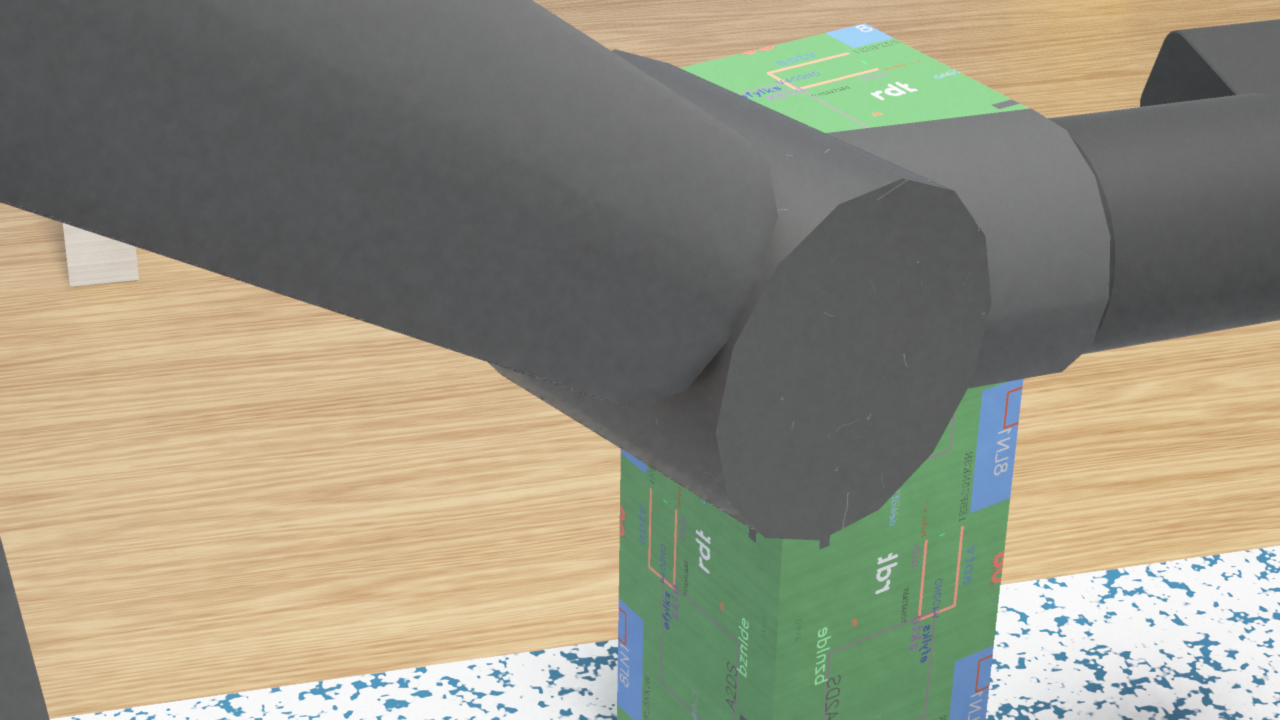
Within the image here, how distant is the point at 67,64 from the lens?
0.778ft

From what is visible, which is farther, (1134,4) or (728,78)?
(1134,4)

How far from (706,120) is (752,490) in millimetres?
65

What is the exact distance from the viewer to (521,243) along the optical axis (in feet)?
1.064

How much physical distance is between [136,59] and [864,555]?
1.130 ft

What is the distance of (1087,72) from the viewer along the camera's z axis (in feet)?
11.037

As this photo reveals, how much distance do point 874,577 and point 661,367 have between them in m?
0.197

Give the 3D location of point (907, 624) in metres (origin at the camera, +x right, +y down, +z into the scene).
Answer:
(0.066, 0.065, 0.584)

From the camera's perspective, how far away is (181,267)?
280.3cm

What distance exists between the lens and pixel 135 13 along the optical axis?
0.241 meters

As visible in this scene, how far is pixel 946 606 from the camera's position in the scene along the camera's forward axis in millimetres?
589

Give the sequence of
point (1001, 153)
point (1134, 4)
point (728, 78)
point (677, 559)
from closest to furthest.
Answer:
point (1001, 153), point (728, 78), point (677, 559), point (1134, 4)

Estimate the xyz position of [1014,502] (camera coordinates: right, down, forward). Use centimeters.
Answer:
(37.6, 14.3, 238.9)

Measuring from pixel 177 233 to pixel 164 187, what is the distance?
0.015 metres

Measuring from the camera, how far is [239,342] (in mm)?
2648

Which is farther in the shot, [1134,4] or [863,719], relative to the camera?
[1134,4]

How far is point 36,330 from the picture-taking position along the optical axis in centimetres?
266.5

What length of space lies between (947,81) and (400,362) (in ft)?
6.859

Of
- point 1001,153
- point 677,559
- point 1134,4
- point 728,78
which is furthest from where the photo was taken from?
point 1134,4

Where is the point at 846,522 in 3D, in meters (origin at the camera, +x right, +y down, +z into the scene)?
(0.037, 0.029, 0.432)

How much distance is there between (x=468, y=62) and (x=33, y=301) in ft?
8.251

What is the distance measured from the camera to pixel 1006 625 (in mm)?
711
